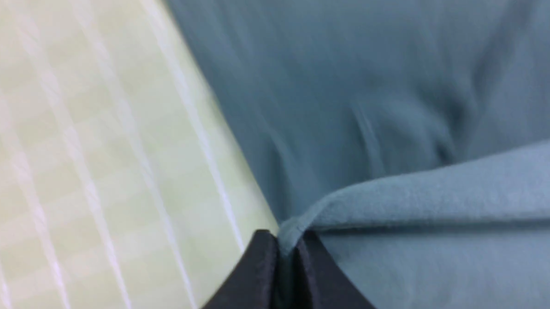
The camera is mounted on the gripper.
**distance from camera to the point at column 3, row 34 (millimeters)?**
338 mm.

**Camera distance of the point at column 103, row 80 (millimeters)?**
317 mm.

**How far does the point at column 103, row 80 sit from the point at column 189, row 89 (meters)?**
It's about 0.07 m.

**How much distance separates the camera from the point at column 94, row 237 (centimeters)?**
31 cm, roughly.

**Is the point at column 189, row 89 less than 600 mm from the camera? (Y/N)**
Y

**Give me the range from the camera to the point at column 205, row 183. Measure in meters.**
The depth is 0.29 m.

